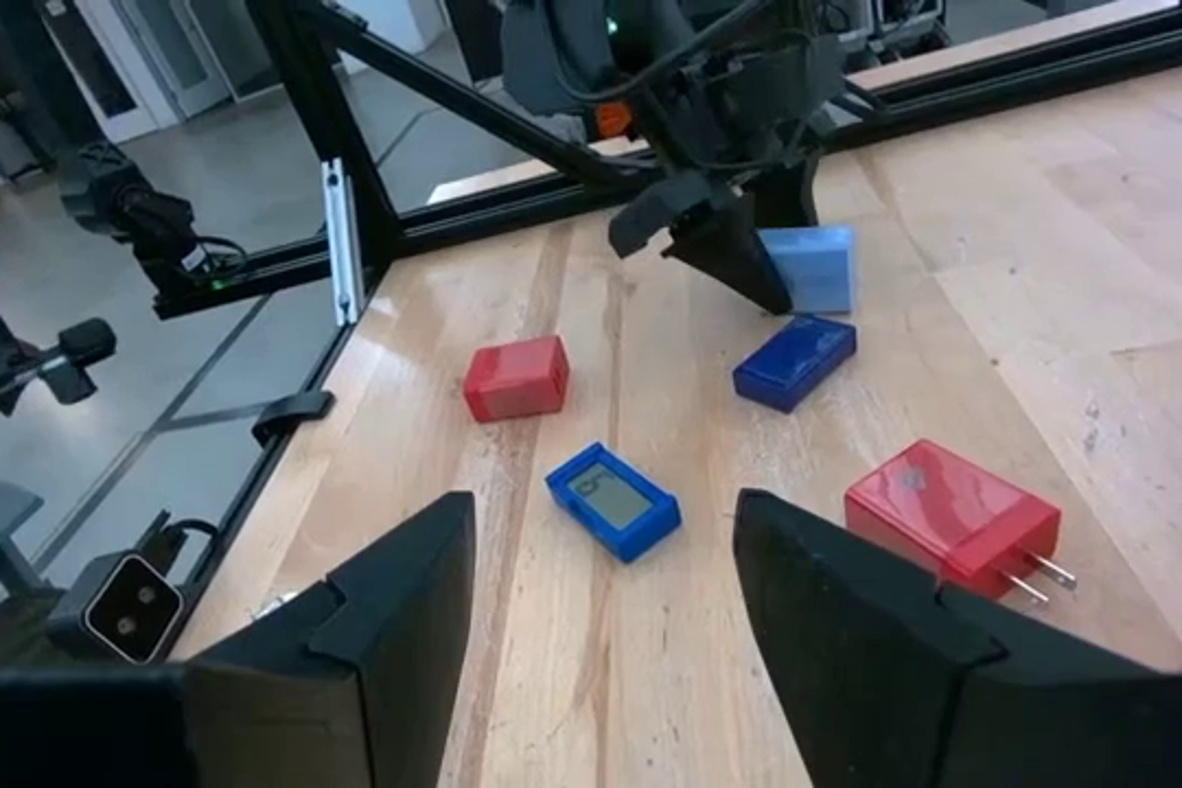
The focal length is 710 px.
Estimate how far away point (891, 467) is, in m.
0.278
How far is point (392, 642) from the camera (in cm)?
6.6
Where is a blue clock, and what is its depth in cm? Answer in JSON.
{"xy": [611, 500], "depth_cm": 33.3}
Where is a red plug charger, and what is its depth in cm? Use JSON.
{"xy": [933, 506], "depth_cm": 25.8}
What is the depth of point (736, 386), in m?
0.379
